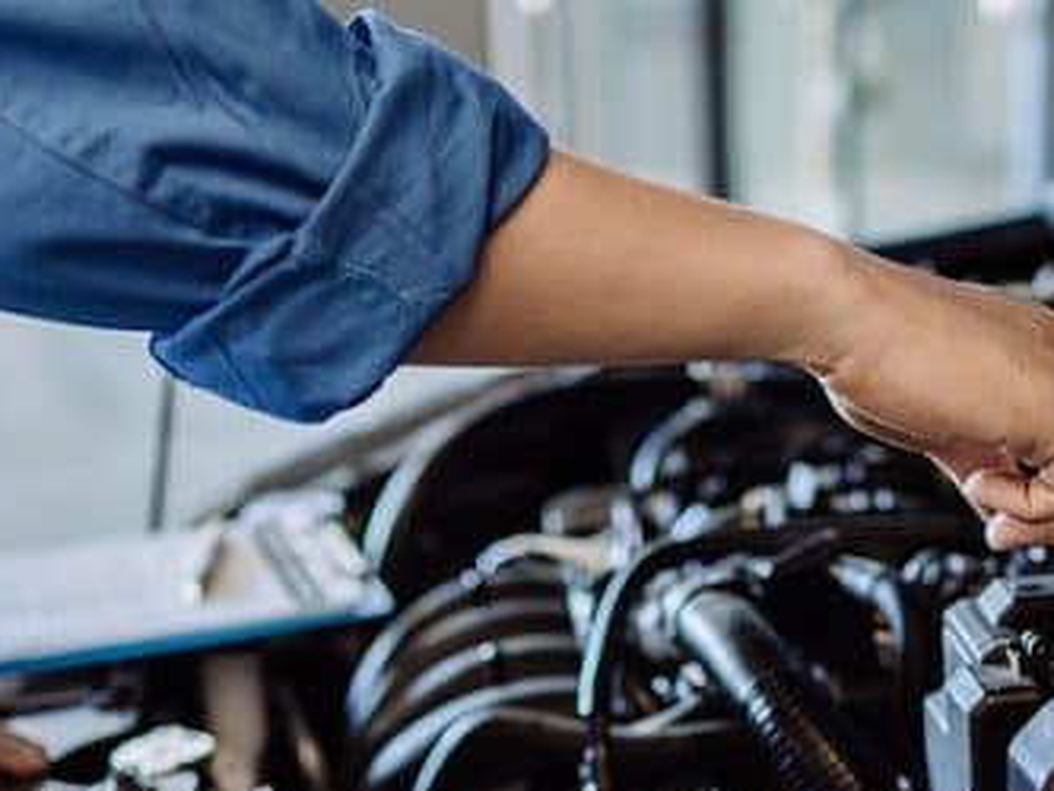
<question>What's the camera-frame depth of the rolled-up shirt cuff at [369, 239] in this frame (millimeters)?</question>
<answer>Approximately 1080 mm</answer>
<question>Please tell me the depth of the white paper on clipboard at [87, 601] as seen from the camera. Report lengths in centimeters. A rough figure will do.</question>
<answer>Approximately 178 cm</answer>
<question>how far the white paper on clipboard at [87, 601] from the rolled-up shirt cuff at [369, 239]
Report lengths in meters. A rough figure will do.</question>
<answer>Approximately 0.73 m</answer>
